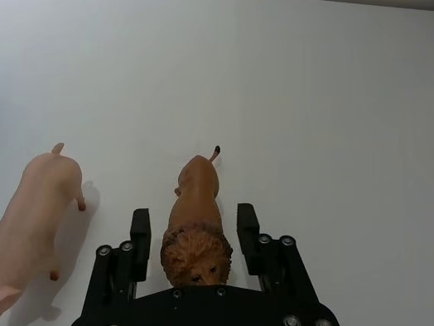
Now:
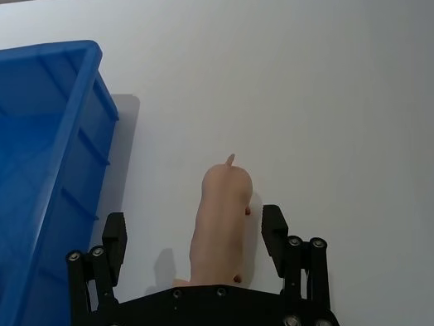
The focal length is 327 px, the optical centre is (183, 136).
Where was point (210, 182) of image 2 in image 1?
[31, 170]
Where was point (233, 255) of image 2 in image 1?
[36, 247]
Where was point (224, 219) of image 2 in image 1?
[33, 208]
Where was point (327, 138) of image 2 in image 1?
[180, 142]
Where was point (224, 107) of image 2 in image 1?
[88, 102]
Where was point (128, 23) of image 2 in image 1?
[7, 5]
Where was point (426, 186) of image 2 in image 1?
[255, 193]
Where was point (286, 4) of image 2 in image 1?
[171, 15]
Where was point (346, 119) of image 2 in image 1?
[201, 126]
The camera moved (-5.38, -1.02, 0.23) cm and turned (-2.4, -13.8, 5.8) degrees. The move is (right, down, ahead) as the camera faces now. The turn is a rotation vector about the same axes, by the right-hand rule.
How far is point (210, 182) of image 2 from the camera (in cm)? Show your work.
Match in image 1: (31, 170)
Lens distortion: small
With the camera's turn undone = (31, 170) rotated by (2.4, 13.8, -5.8) degrees = (122, 164)
Disparity in x = 122 - 210 = -88 px
Pixels from centre = 122 - 183 = -61 px
Depth = (focal length * move right - pixels from centre * move ahead) / disparity = (327 * (-5.38) - (-61) * 0.23) / (-88) = (-1759.26 - (-14.03)) / (-88) = -1745.23 / (-88) = 19.8 cm
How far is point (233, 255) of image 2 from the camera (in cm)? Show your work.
Match in image 1: (36, 247)
Lens distortion: small
With the camera's turn undone = (36, 247) rotated by (2.4, 13.8, -5.8) degrees = (134, 234)
Disparity in x = 134 - 233 = -99 px
Pixels from centre = 134 - 183 = -49 px
Depth = (focal length * move right - pixels from centre * move ahead) / disparity = (327 * (-5.38) - (-49) * 0.23) / (-99) = (-1759.26 - (-11.27)) / (-99) = -1747.99 / (-99) = 17.7 cm
